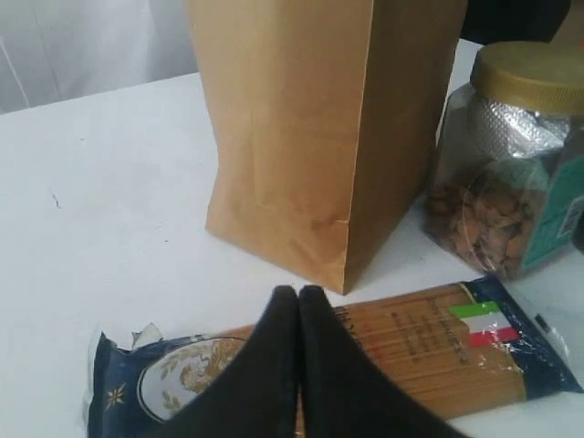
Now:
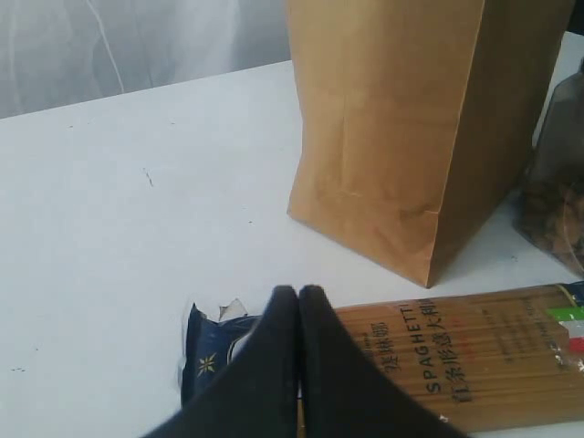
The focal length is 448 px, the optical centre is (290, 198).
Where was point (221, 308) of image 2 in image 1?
[134, 335]
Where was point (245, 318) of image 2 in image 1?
[159, 344]
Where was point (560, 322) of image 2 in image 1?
[461, 319]
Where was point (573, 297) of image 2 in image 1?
[473, 294]
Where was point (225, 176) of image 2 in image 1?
[140, 193]
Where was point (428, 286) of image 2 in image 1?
[344, 293]
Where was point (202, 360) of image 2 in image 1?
[110, 393]
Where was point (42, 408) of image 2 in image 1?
out of view
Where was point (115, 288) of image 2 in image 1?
[15, 322]
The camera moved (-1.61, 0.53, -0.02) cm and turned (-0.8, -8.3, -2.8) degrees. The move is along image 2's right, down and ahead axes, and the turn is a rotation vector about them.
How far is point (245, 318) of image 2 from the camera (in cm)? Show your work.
Match in image 1: (159, 344)
Lens distortion: small
Corrected for the turn = (159, 344) rotated by (0.8, 8.3, 2.8) degrees = (221, 328)
Disparity in x = 221 - 245 = -24 px
Pixels from centre = 221 - 290 = -69 px
Depth = (focal length * move right - pixels from centre * move ahead) / disparity = (448 * (-1.61) - (-69) * (-0.02)) / (-24) = (-721.28 - 1.38) / (-24) = -722.66 / (-24) = 30.1 cm
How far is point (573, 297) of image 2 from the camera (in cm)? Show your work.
Match in image 1: (473, 294)
Lens distortion: small
Corrected for the turn = (473, 294) rotated by (0.8, 8.3, 2.8) degrees = (548, 305)
Disparity in x = 548 - 573 = -25 px
Pixels from centre = 548 - 290 = 258 px
Depth = (focal length * move right - pixels from centre * move ahead) / disparity = (448 * (-1.61) - 258 * (-0.02)) / (-25) = (-721.28 - (-5.16)) / (-25) = -716.12 / (-25) = 28.6 cm
